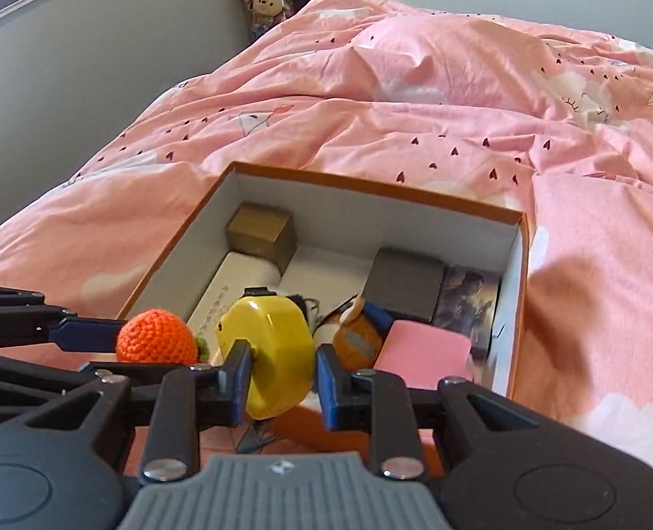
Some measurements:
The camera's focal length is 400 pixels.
From the lens, the orange-blue toy at pixel [357, 333] is about 32.7 centimeters away.
Going straight from the yellow tape measure at pixel [272, 352] to the orange-blue toy at pixel [357, 333] covers 19.5 centimeters.
The spot at pixel [353, 261] and the spot at pixel [161, 408] sit about 38.7 centimeters from each other.
Going straight from the spot at pixel [61, 195] to the spot at pixel [53, 248] covers 9.0 centimeters.
The spot at pixel [75, 69] lies at a distance from the spot at pixel [512, 177] of about 152.0 centimeters.
Measured from the camera, the spot at pixel [353, 261] is 45.4 centimeters away.
